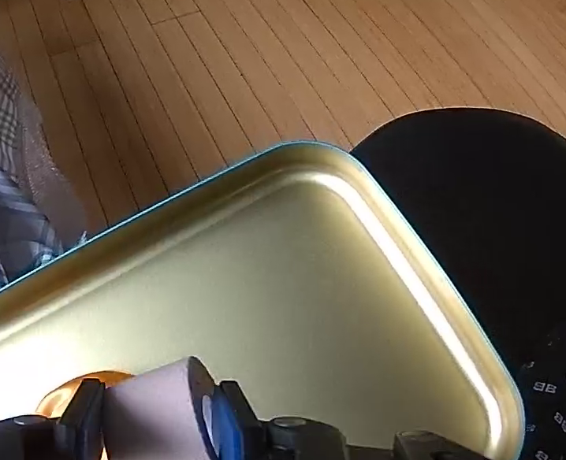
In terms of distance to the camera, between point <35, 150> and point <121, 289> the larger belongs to point <35, 150>.
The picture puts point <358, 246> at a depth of 318 millimetres.
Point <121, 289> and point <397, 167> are 286 millimetres apart.
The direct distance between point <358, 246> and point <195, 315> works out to 94 millimetres.
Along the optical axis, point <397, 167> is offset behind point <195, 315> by 202 millimetres.
